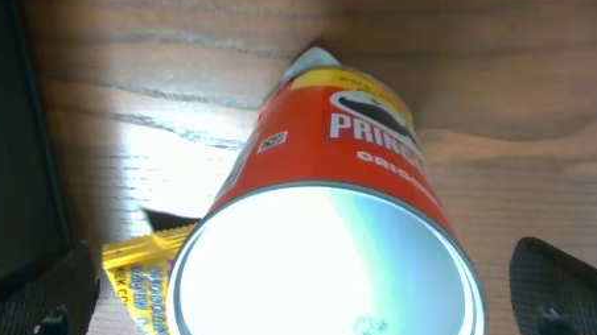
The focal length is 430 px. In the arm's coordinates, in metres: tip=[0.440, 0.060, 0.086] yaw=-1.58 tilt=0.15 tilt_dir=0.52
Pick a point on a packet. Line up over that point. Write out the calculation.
Packet: pixel (139, 256)
Spot straight below the gripper: (314, 130)
Gap right in the picture ~ -0.078 m
Gap up in the picture ~ -0.058 m
Picture right, in the arm's axes = (cos(yaw), sin(yaw)) = (cos(-1.58), sin(-1.58)) = (-0.009, -1.000)
Picture up, in the arm's axes = (-sin(yaw), cos(yaw)) = (1.000, -0.009)
Move = gap right * picture right + gap up * picture up = -0.078 * (-0.009, -1.000) + (-0.058) * (1.000, -0.009) = (-0.057, 0.079) m
Goal = tip + move = (0.440, 0.060) + (-0.057, 0.079) = (0.383, 0.139) m
Distance to move = sqrt((-0.057)**2 + 0.079**2) = 0.097 m
Lined up already (within 0.02 m)? 0.097 >= 0.02, so no
